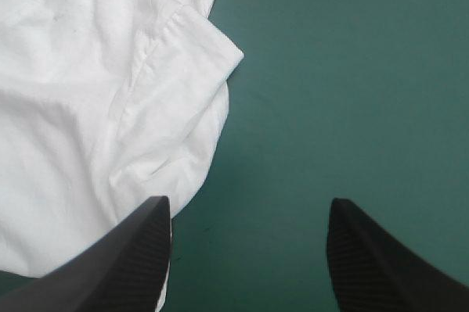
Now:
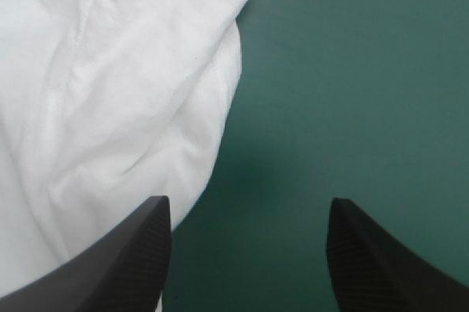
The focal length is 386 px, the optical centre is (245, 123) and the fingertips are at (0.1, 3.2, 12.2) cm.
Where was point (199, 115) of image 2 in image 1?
[200, 139]
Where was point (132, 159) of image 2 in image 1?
[159, 164]
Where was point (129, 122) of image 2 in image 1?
[158, 141]
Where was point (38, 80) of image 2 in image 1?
[104, 114]
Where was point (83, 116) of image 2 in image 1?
[131, 136]
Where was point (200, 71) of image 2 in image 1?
[202, 112]
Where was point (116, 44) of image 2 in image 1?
[152, 94]
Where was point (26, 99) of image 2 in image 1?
[96, 126]
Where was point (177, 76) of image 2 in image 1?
[188, 114]
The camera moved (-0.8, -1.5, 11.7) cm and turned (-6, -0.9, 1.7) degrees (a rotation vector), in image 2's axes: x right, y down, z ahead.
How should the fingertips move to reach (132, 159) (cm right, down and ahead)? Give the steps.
In image 1: (159, 164)
Lens distortion: small
With the camera's turn undone = (159, 164) rotated by (6, 0.9, -1.7) degrees = (166, 126)
Parallax in x = 166 − 132 = 34 px
Pixels from centre = 166 − 245 = -79 px
Depth = (focal length × move right − pixels from centre × move ahead) ÷ parallax = (386 × (-0.8) − (-79) × 11.7) ÷ 34 = (-308.8 − (-924.3)) ÷ 34 = 615.5 ÷ 34 = 18.1 cm
Right of the camera = (x − centre x) × depth ÷ focal length = (132 − 245) × 18.1 ÷ 386 = -5.3 cm
Down from the camera = (y − centre y) × depth ÷ focal length = (159 − 123) × 18.1 ÷ 386 = 1.7 cm
From the fingertips = (right, down, depth) − fingertips = (-5.3, 1.7, 18.1) − (0.1, 3.2, 12.2) = (-5.4, -1.5, 5.9) cm
Between the fingers? no
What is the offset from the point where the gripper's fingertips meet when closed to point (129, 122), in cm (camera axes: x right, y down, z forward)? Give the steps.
In image 1: (158, 141)
Lens distortion: small
With the camera's turn undone = (158, 141) rotated by (6, 0.9, -1.7) degrees = (164, 103)
Parallax in x = 164 − 129 = 35 px
Pixels from centre = 164 − 245 = -81 px
Depth = (focal length × move right − pixels from centre × move ahead) ÷ parallax = (386 × (-0.8) − (-81) × 11.7) ÷ 35 = (-308.8 − (-947.7)) ÷ 35 = 638.9 ÷ 35 = 18.3 cm
Right of the camera = (x − centre x) × depth ÷ focal length = (129 − 245) × 18.3 ÷ 386 = -5.5 cm
Down from the camera = (y − centre y) × depth ÷ focal length = (122 − 123) × 18.3 ÷ 386 = 0.0 cm
From the fingertips = (right, down, depth) − fingertips = (-5.5, 0.0, 18.3) − (0.1, 3.2, 12.2) = (-5.6, -3.2, 6.1) cm
Between the fingers? no
